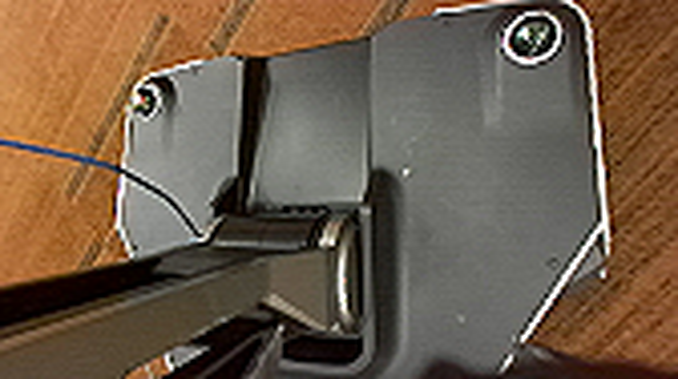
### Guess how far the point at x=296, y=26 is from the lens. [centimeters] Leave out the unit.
78

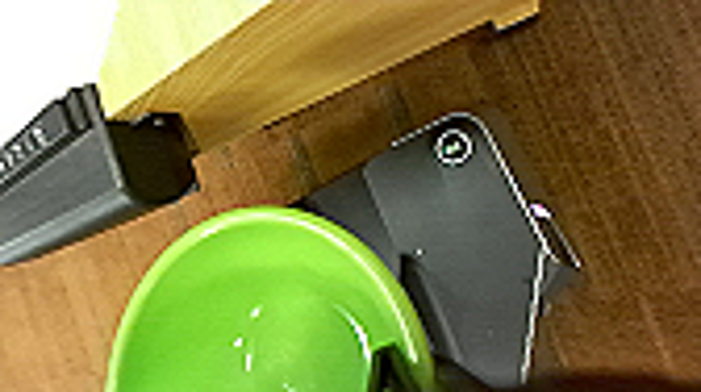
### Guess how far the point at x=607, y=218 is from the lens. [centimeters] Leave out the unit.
75

